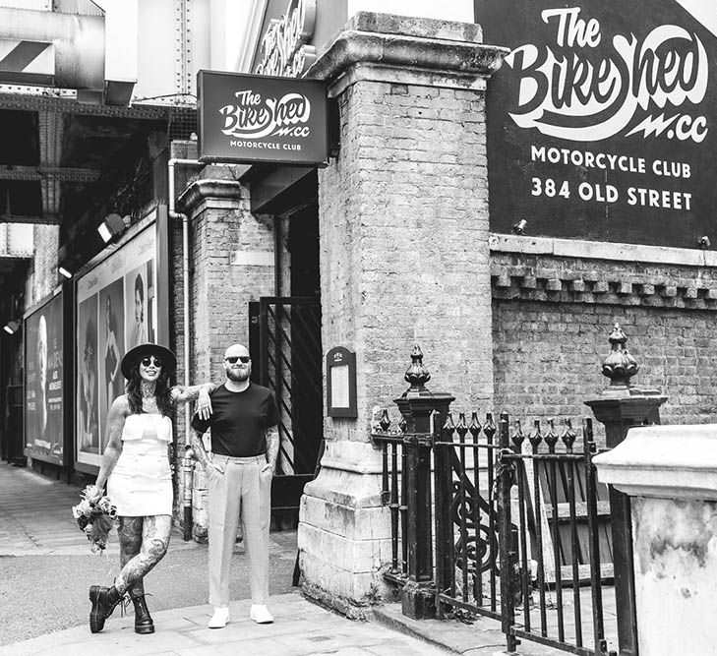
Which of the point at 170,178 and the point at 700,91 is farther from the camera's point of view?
the point at 170,178

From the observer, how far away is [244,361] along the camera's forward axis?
22.2 feet

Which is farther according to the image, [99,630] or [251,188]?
[251,188]

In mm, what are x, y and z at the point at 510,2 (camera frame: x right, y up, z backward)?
(1342, 2866, -8461)

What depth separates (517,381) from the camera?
8297mm

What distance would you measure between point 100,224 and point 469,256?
28.2 ft

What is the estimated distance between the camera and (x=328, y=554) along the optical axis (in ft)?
23.9

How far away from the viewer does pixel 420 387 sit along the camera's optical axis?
6.54 metres

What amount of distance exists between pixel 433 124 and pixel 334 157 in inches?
33.2

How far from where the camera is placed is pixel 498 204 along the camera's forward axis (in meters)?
8.30

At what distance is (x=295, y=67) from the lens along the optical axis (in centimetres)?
862

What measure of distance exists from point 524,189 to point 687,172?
194 centimetres

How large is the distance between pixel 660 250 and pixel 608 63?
1.80 metres

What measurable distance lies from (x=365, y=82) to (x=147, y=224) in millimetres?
5964

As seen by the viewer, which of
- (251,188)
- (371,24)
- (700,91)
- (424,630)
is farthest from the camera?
(251,188)

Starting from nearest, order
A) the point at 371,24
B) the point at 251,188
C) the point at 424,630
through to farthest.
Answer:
the point at 424,630, the point at 371,24, the point at 251,188

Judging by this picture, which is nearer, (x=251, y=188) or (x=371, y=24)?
(x=371, y=24)

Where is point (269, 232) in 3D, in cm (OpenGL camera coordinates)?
(-104, 112, -1127)

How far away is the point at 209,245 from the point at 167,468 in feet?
15.5

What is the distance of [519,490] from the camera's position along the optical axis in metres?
5.38

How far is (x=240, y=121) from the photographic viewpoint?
7758 mm

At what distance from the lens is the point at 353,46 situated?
24.0ft

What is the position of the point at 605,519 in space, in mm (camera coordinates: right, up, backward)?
(2075, -1612, -8078)
